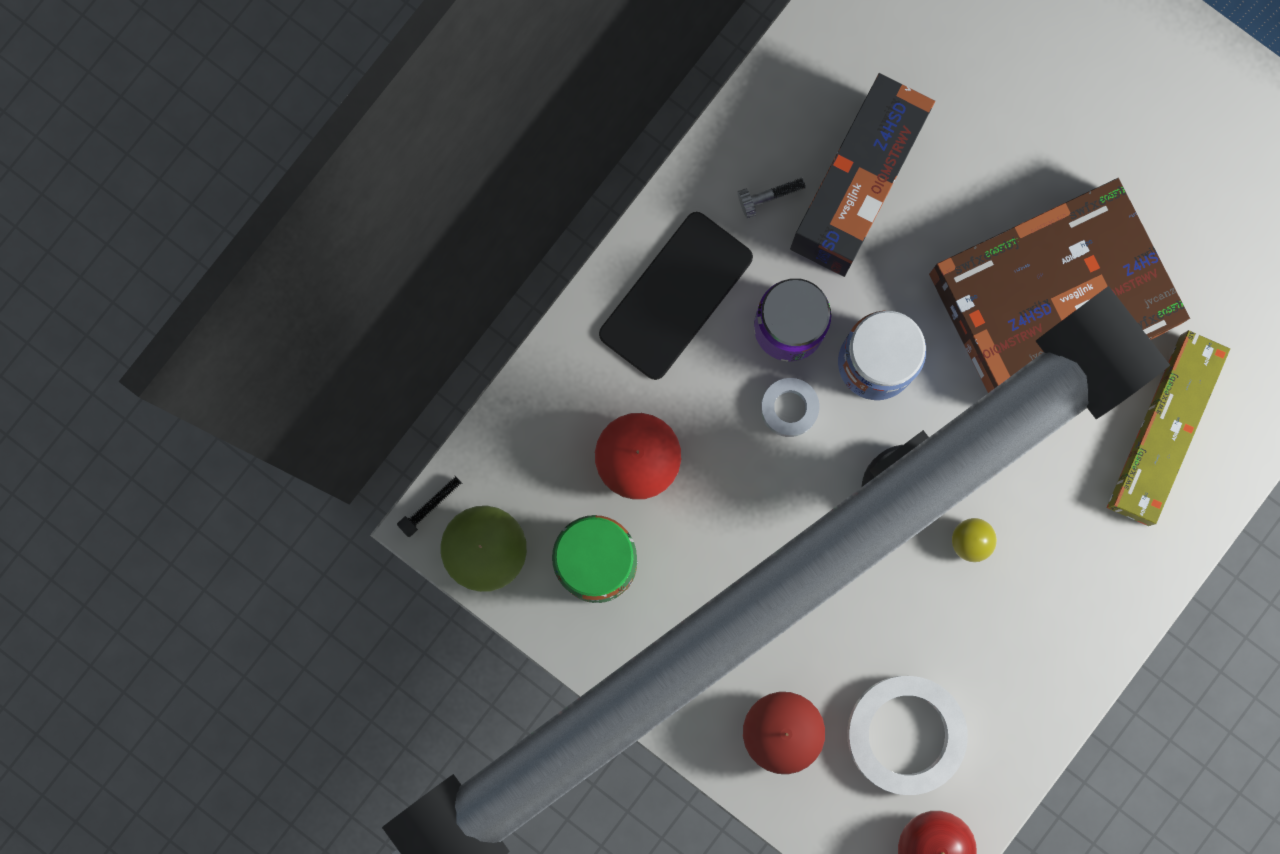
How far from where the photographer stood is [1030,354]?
2.072 metres

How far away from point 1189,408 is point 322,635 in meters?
1.251

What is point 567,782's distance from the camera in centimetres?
150.8

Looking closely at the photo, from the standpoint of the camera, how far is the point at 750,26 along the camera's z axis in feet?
9.648

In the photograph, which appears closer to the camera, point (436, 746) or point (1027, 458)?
point (1027, 458)

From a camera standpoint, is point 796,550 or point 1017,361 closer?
point 796,550

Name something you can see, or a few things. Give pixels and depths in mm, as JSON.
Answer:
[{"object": "jar", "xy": [792, 319], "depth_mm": 2041}]

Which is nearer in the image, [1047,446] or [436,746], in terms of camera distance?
[1047,446]

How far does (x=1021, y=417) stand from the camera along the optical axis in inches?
57.62

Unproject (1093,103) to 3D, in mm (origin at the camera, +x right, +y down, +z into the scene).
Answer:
(451, -322, 2159)

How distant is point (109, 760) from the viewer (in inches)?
111.81

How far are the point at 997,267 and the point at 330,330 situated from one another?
64.4 cm

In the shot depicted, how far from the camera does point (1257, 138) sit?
2.155 m

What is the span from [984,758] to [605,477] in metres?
0.455

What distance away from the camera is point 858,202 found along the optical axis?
206.0 cm

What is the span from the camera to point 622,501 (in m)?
2.119

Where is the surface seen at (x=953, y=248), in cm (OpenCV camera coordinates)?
(30.9, -17.6, 214.4)

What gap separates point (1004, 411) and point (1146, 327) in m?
0.659
